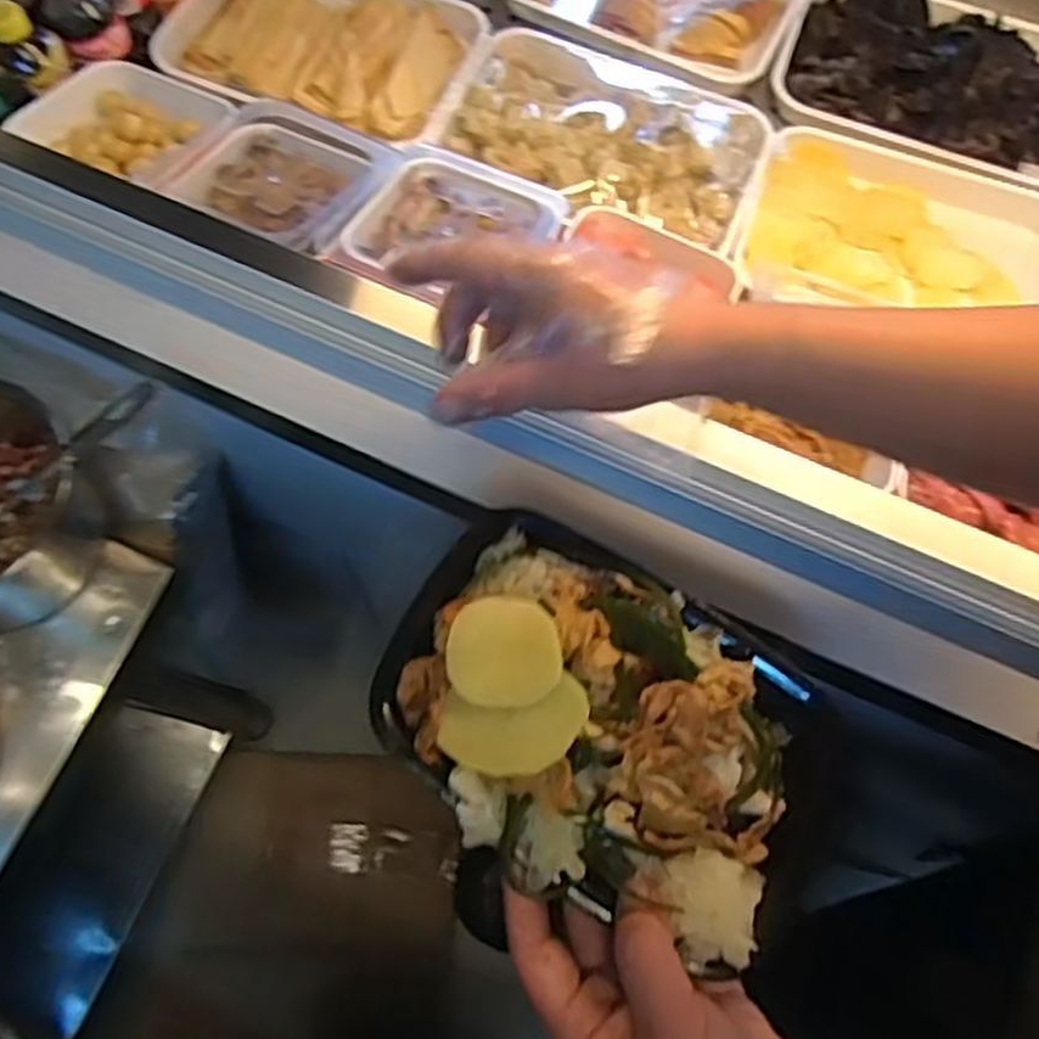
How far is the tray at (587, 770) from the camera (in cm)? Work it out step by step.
Edge pixels: (399, 625), (807, 861)
Physical size ≈ 21.6 cm
Size in pixels = √((807 − 399)² + (861 − 625)²) = 471 px
Focal length ≈ 890 px
Distance = focal length × physical size ÷ size in pixels = 890 × 21.6 ÷ 471 = 40.8 cm
